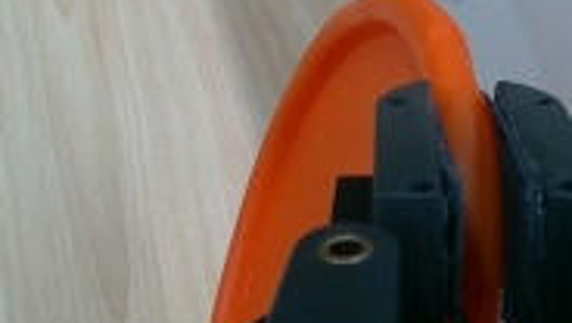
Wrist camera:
Prompt: How far does the camera sit from the surface at (231, 94)?
Response: 32.6 centimeters.

Prompt: what is distance between the surface at (228, 79) and the surface at (505, 197)
Response: 25.2 centimeters.

Prompt: camera to the surface at (523, 184) longer than camera to the surface at (228, 79)?
Response: No.

Prompt: I want to know how far the surface at (191, 175) is from the camera.
Response: 31.2 centimeters.

Prompt: Let me know the depth of the surface at (517, 113).
Response: 9.4 centimeters.

Prompt: How far off is the surface at (517, 113) from the surface at (306, 265)?
Response: 4.3 centimeters.

